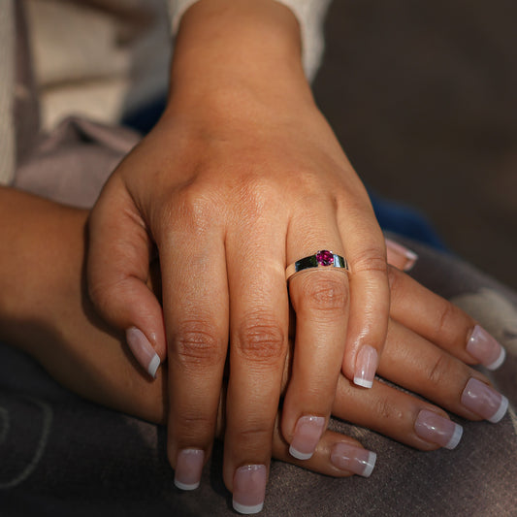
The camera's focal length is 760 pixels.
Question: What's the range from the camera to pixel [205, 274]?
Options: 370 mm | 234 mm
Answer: 234 mm

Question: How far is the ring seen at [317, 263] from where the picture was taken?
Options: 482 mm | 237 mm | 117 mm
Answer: 237 mm

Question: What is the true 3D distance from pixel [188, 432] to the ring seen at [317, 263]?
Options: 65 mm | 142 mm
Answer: 65 mm

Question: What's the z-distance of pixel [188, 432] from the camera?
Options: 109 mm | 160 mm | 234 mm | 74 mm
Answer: 234 mm

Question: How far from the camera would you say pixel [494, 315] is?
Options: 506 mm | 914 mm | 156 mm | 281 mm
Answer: 281 mm

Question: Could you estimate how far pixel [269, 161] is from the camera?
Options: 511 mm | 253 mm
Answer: 253 mm

